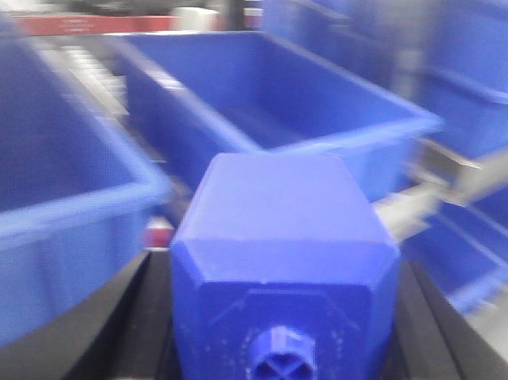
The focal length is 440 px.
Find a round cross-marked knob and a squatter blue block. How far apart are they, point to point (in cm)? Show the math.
Round cross-marked knob: at (283, 373), depth: about 8.2 cm
Squatter blue block: at (286, 258), depth: about 8.2 cm
Offset in the image plane: about 2.2 cm
Depth offset = 8.2 - 8.2 = 0.0 cm
Straight-line distance = sqrt(offset in the image plane^2 + depth offset^2) = sqrt(2.2^2 + 0.0^2) = 2.2 cm
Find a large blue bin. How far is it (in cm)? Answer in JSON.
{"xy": [238, 92], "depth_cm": 102.4}
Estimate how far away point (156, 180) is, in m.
0.44
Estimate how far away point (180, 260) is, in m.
0.08
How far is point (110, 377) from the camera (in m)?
0.08
